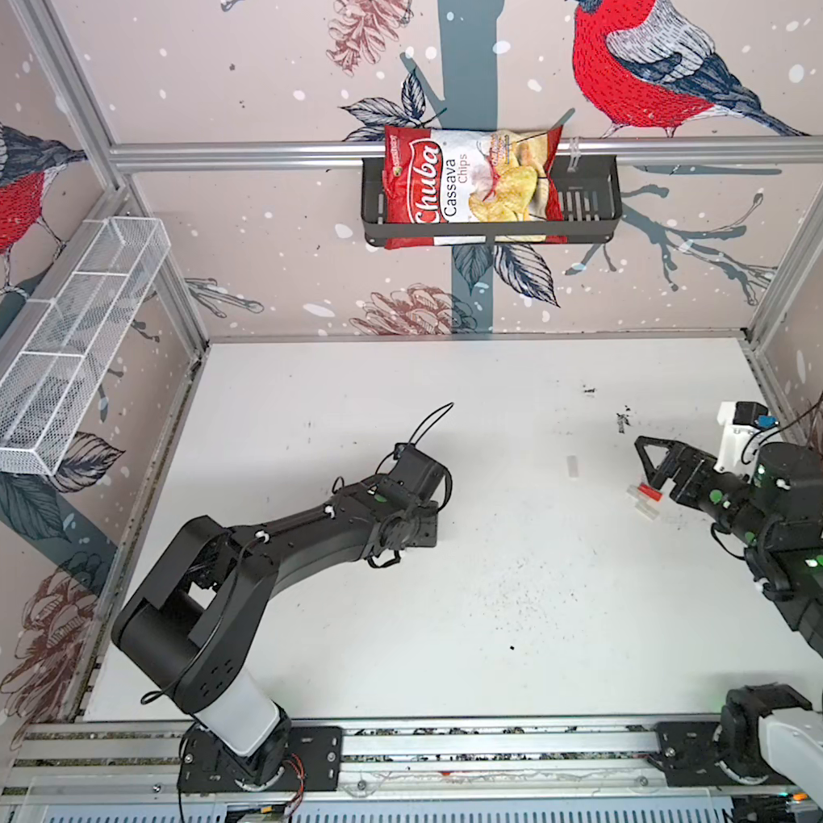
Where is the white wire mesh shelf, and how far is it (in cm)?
(60, 365), 77.1 cm
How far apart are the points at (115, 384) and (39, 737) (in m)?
0.519
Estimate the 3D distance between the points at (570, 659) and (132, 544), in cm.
74.0
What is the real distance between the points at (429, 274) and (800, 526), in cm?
79.0
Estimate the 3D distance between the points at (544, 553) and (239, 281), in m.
0.780
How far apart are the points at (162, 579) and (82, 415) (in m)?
0.356
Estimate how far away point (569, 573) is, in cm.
91.0
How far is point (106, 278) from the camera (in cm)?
89.2
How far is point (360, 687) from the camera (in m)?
0.816
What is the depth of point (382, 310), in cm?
123.3
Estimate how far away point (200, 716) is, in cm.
46.8
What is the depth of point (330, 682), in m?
0.813
